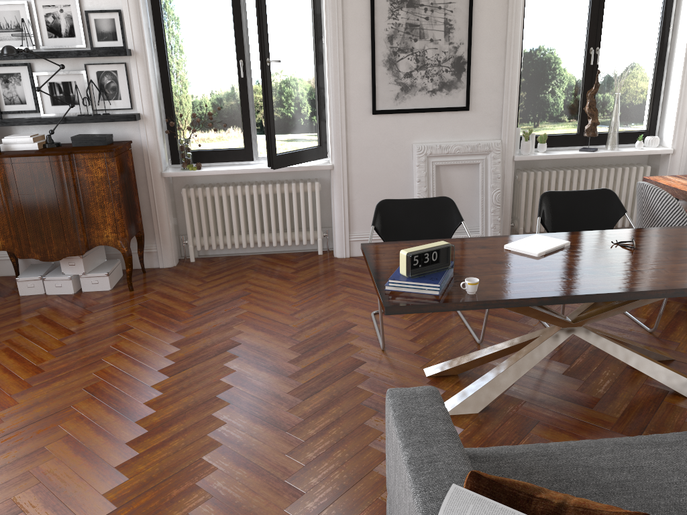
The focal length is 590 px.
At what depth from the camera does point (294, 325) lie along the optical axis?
431 centimetres

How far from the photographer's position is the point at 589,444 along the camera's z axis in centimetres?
227

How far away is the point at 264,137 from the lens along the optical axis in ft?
28.3

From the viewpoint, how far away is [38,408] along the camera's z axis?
11.0 feet

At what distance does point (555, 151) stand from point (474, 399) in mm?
3467

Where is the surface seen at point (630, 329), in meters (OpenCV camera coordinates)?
(1.96, 0.40, 4.06)

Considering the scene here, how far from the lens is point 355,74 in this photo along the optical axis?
524 centimetres

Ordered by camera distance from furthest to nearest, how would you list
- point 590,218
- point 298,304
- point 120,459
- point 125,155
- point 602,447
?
1. point 125,155
2. point 298,304
3. point 590,218
4. point 120,459
5. point 602,447

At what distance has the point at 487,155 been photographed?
553cm

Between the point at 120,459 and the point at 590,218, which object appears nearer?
the point at 120,459

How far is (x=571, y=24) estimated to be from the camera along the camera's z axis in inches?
217

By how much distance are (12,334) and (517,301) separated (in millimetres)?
3607

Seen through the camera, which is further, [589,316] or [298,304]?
[298,304]

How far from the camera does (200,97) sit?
5.47 metres

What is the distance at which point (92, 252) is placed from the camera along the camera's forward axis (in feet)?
17.0

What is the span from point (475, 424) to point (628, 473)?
41.0 inches

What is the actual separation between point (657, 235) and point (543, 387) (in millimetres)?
1157

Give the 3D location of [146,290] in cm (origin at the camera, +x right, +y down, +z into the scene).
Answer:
(-169, 17, 510)

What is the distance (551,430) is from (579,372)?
2.22 ft

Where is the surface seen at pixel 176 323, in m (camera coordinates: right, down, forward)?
(-1.24, 0.39, 4.41)

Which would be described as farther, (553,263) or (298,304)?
(298,304)

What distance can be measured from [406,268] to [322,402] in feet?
3.25

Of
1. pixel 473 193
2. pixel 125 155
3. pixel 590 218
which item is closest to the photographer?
pixel 590 218
